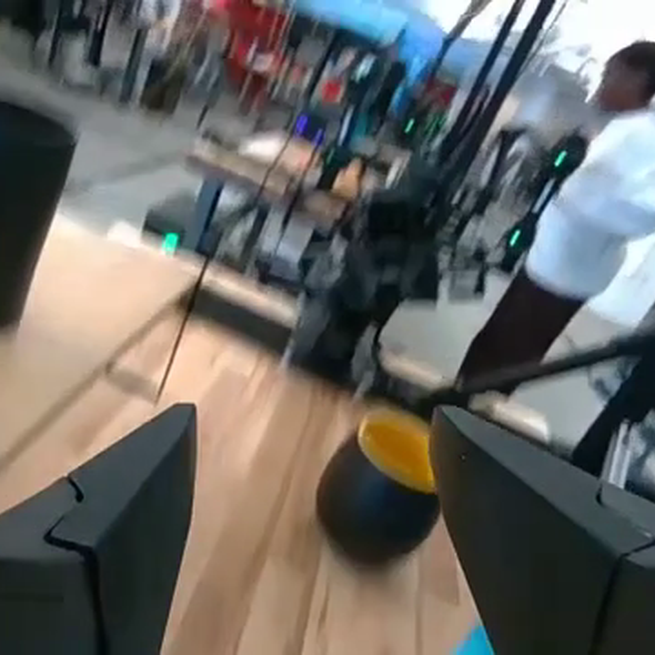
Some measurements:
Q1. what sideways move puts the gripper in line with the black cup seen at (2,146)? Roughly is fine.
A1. Approximately 6 in left.

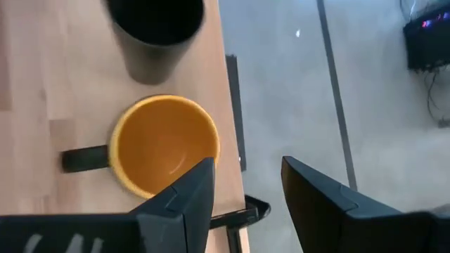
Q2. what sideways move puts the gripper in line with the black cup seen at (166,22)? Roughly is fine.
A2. Approximately 3 in left.

